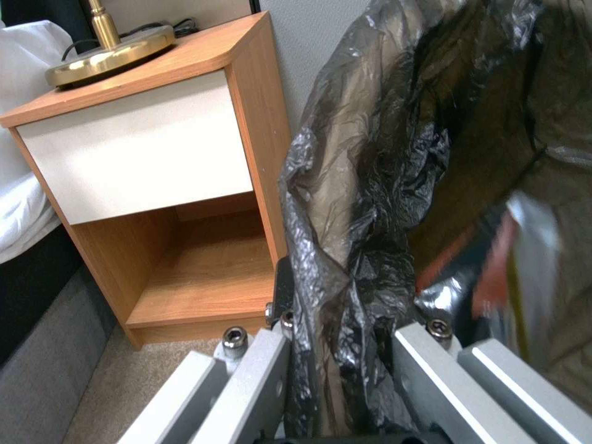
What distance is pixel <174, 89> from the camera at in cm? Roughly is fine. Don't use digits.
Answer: Thirty-nine centimetres.
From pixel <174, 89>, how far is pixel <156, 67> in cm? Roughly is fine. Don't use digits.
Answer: Five centimetres.
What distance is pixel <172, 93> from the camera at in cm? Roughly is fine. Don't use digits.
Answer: Thirty-nine centimetres.
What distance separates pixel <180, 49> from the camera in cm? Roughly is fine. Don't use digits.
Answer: Forty-nine centimetres.
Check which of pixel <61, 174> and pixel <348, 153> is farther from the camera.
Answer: Pixel <61, 174>.
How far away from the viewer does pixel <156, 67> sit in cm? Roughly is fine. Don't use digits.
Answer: Forty-one centimetres.
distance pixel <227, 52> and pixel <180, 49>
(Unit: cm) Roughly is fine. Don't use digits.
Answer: Seventeen centimetres.
